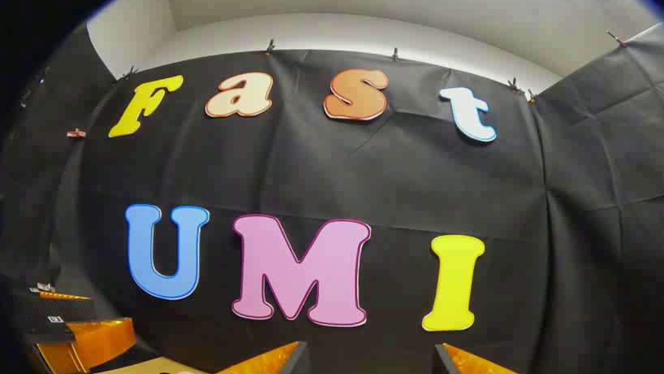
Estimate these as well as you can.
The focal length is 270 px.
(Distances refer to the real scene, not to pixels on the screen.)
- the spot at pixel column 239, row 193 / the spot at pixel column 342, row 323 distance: 19.1 inches
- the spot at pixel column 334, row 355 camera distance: 21.8 inches
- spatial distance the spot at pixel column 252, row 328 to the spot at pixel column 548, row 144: 49.9 inches
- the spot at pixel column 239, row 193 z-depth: 27.2 inches
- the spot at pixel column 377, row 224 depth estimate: 25.7 inches
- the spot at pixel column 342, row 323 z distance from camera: 22.4 inches
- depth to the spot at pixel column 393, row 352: 21.4 inches
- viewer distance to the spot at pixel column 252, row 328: 23.0 inches
